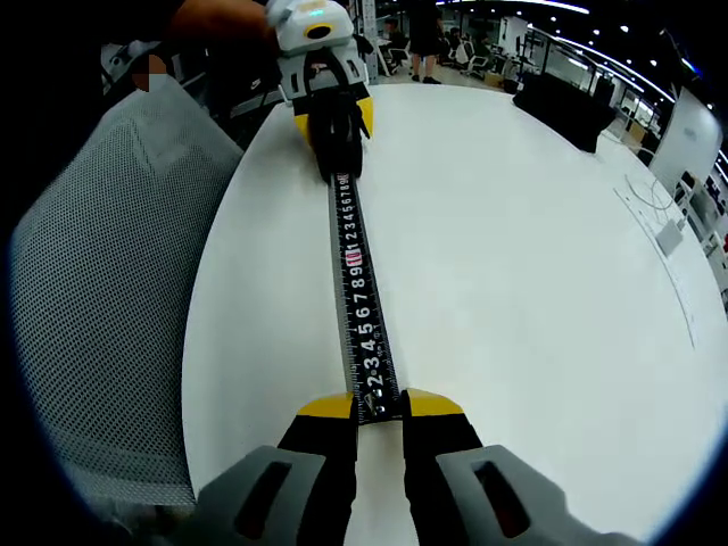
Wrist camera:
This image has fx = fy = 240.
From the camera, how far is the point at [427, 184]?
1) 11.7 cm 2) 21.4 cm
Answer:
2
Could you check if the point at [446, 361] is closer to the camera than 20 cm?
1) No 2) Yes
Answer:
2
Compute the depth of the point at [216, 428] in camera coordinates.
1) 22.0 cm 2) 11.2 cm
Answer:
2
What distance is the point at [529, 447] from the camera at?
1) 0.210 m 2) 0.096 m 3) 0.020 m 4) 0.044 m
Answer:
2
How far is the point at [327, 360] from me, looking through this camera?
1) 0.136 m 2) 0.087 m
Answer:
1
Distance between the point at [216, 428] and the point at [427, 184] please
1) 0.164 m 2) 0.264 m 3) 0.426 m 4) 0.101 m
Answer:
2
